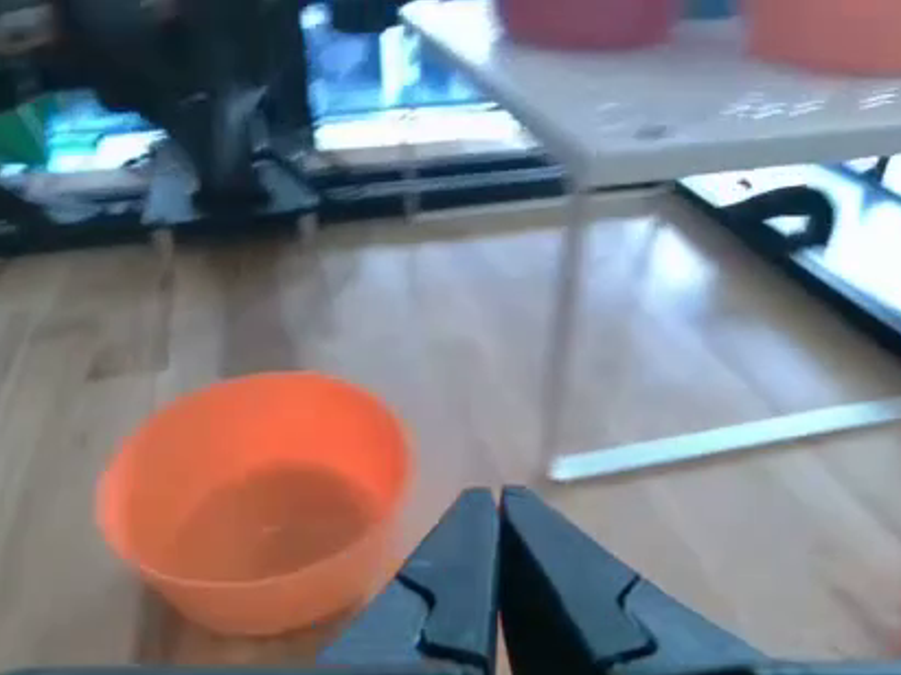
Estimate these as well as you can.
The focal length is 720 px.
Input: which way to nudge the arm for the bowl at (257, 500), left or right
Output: Left
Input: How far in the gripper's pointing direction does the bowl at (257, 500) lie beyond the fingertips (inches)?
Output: 7.3 inches
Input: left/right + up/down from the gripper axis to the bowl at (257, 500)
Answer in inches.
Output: 3.5 inches to the left, 4.0 inches down
